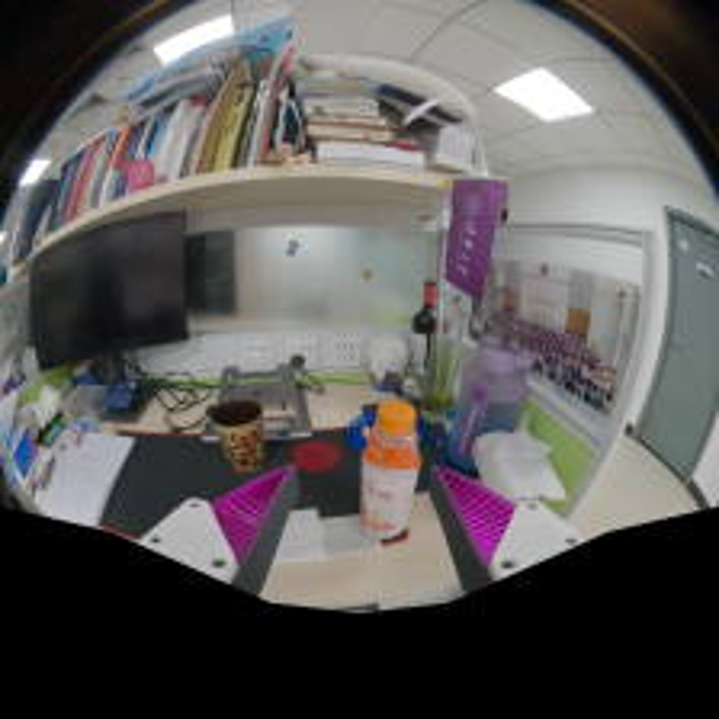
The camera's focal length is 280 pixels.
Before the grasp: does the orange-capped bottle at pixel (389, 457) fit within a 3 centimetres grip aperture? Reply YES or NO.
NO
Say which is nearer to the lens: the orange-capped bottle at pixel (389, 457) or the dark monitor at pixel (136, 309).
orange-capped bottle
